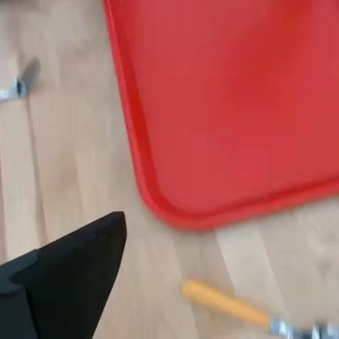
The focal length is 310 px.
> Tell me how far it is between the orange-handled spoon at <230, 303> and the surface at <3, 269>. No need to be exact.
28 centimetres
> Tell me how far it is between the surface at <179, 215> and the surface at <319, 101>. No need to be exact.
23 centimetres
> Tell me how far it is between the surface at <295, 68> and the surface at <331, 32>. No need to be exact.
8 centimetres
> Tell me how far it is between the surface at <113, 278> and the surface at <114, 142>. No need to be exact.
31 centimetres
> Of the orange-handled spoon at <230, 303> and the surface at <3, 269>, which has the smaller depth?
The surface at <3, 269>
